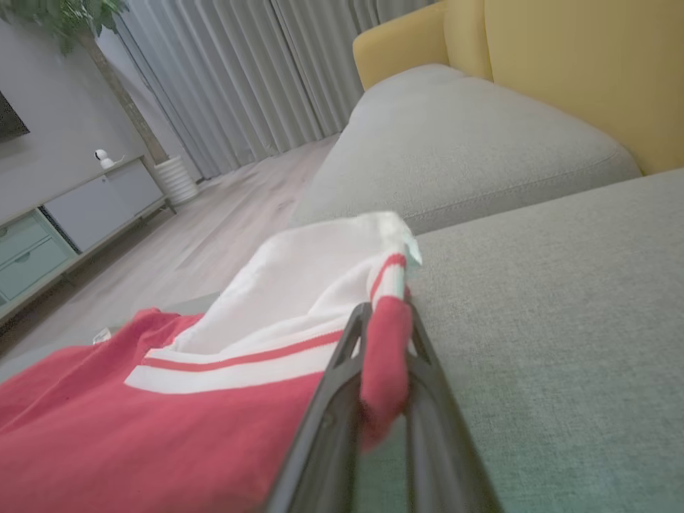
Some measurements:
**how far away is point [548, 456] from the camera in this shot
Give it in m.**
0.13m.

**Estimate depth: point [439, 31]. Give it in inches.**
89in.

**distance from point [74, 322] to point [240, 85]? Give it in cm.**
263cm.

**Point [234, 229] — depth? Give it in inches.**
80in.

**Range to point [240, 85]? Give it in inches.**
138in.

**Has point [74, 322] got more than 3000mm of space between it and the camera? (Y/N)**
N.

